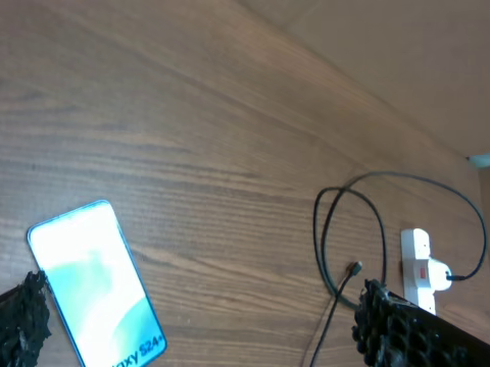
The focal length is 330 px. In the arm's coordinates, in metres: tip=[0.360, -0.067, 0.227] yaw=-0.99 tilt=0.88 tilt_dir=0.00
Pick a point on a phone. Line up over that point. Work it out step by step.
Phone: pixel (78, 244)
Going straight down, the gripper lands at: (54, 276)
Gap right in the image: about 0.016 m
Gap up in the image: about 0.028 m
Image right, in the arm's axes = (cos(yaw), sin(yaw)) = (cos(-0.99), sin(-0.99)) = (0.549, -0.836)
Image up, in the arm's axes = (-sin(yaw), cos(yaw)) = (0.836, 0.549)
Move = gap right * image right + gap up * image up = 0.016 * (0.549, -0.836) + 0.028 * (0.836, 0.549) = (0.032, 0.002) m
New position = tip + move = (0.360, -0.067) + (0.032, 0.002) = (0.392, -0.065) m
Length of the move = sqrt(0.032^2 + 0.002^2) = 0.032 m
Already lined up (within 0.02 m)? 0.032 >= 0.02, so no
